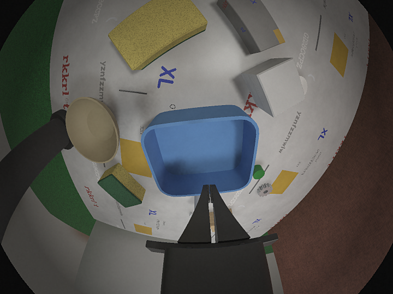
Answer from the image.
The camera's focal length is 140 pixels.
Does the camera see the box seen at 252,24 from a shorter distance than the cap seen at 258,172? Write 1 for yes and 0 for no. 1
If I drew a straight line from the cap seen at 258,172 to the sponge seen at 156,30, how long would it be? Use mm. Looks like 277 mm.
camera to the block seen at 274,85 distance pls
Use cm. Roughly 12.2 cm.
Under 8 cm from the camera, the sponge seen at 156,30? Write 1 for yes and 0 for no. 0
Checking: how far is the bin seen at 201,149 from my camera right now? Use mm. It's about 228 mm away.
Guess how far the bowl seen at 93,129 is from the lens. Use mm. Looks like 202 mm.
